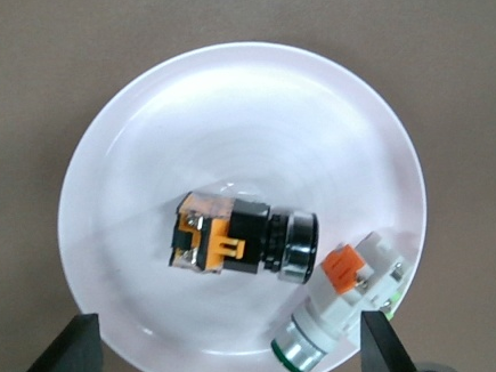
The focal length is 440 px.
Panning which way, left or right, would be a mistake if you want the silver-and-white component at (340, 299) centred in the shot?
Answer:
left
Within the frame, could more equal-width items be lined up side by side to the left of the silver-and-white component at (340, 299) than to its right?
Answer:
yes
